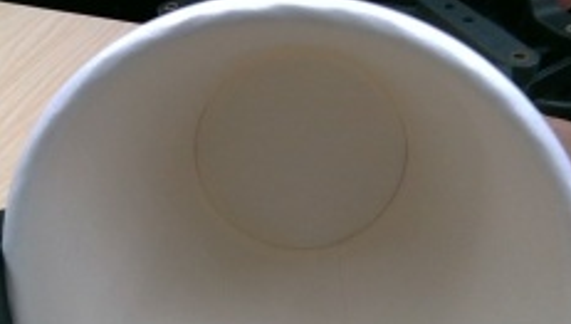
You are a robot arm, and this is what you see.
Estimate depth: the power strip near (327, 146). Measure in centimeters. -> I don't see any power strip in this image.
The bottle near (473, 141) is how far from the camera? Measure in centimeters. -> I don't see a bottle.
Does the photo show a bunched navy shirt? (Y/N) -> N
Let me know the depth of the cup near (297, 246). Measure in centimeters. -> 12.8 cm.
